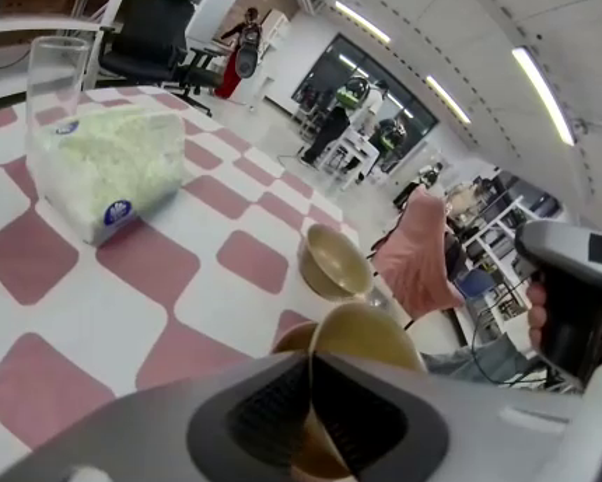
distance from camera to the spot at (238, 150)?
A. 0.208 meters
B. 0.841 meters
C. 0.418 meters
C.
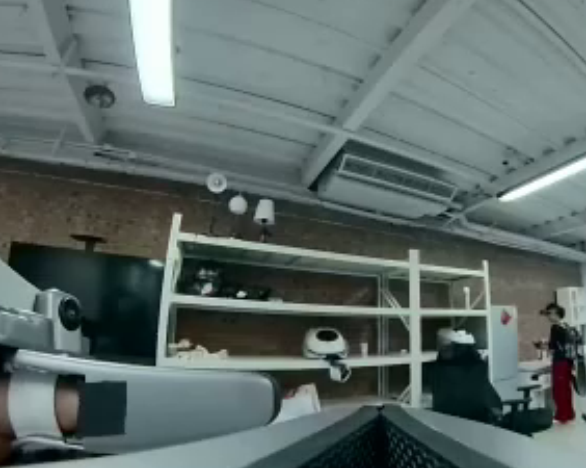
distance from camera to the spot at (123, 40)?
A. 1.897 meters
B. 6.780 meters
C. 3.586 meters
A.
